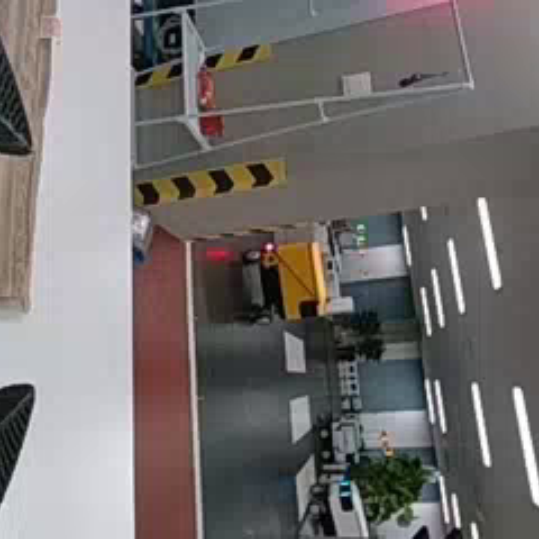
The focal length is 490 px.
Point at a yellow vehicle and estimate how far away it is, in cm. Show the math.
Pixel: (284, 268)
Edges: (280, 246), (289, 320)
Span in pixels = √((289 - 280)² + (320 - 246)²) = 75 px
Physical span ≈ 72.6 cm
Distance from the camera = focal length × physical span / span in pixels = 490 × 72.6 / 75 = 474.3 cm
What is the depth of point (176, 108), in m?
2.426
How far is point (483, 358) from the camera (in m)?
7.065
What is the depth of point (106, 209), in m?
0.551
